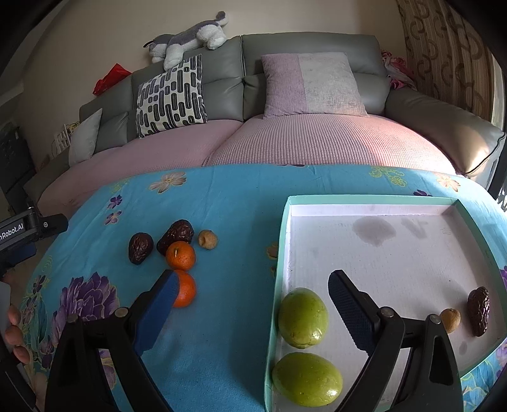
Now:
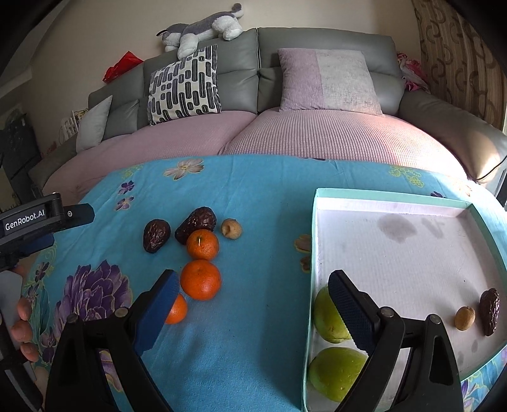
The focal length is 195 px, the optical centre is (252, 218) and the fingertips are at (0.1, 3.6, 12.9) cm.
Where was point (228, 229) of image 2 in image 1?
[204, 240]
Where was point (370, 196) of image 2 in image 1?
[345, 200]
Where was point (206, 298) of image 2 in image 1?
[182, 305]
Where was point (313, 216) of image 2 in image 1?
[283, 224]
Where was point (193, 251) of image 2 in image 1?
[171, 262]
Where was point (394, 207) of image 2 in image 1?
[372, 209]
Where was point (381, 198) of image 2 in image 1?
[358, 202]
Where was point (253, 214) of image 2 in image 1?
[229, 223]
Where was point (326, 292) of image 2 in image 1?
[291, 298]
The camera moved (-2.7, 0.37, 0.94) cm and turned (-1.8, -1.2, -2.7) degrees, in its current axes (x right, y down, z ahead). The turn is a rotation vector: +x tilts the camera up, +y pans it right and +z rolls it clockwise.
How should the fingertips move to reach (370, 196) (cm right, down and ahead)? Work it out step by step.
Match in image 1: (345, 200)
Lens distortion: too large to triangulate
Estimated depth ≈ 21.2 cm
Right of the camera ≈ 14.9 cm
Down from the camera ≈ -2.7 cm
From the fingertips = (right, down, depth) - fingertips = (14.9, -2.7, 21.2) - (0.1, 3.6, 12.9) = (14.8, -6.3, 8.3) cm
Is that point where the fingertips would close? no
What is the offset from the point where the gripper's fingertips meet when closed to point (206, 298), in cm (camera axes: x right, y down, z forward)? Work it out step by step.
Match in image 1: (182, 305)
Lens distortion: too large to triangulate
Estimated depth ≈ 16.0 cm
Right of the camera ≈ -4.1 cm
Down from the camera ≈ 7.1 cm
From the fingertips = (right, down, depth) - fingertips = (-4.1, 7.1, 16.0) - (0.1, 3.6, 12.9) = (-4.2, 3.5, 3.1) cm
Is that point where the fingertips would close? no
